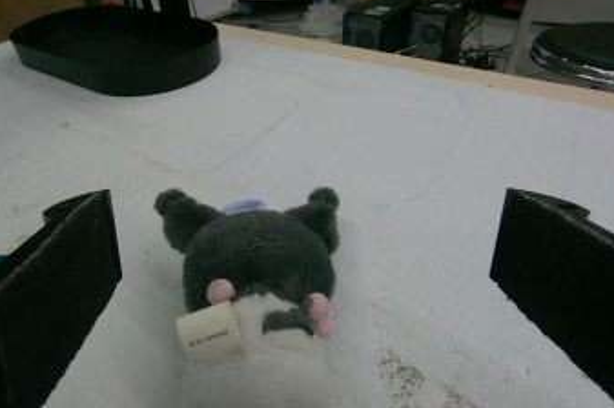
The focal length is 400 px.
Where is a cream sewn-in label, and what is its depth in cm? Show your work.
Pixel: (206, 328)
Edge pixels: (183, 344), (237, 326)
Size in the image = √((237 − 183)² + (344 − 326)²) = 57 px
True size ≈ 1.7 cm
Depth = focal length × true size ÷ size in the image = 400 × 1.7 ÷ 57 = 11.9 cm
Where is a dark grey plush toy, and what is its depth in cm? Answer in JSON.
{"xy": [263, 250], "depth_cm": 15.1}
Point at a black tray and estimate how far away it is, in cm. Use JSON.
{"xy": [121, 50], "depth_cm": 48.9}
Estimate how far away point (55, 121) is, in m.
0.358
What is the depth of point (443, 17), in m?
1.462
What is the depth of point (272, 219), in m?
0.167
